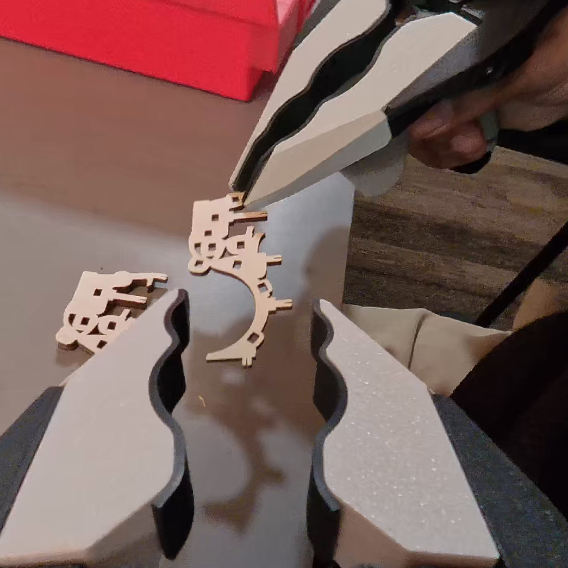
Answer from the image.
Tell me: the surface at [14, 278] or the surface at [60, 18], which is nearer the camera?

the surface at [14, 278]

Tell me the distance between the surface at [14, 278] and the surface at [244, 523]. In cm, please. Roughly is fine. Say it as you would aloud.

fifteen centimetres

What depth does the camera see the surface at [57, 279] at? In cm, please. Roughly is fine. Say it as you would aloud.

twenty-one centimetres

